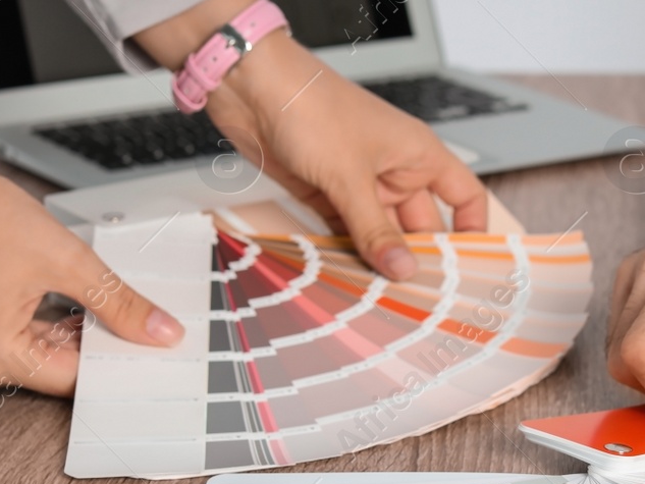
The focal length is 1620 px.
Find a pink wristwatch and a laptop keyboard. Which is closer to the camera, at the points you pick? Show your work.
Pink wristwatch: at (223, 54), depth ≈ 76.1 cm
Laptop keyboard: at (204, 133), depth ≈ 92.2 cm
Comparison: 76.1 < 92.2
Closer: pink wristwatch
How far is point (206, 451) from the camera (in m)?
0.608
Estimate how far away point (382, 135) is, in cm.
76.0
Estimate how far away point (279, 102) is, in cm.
76.2
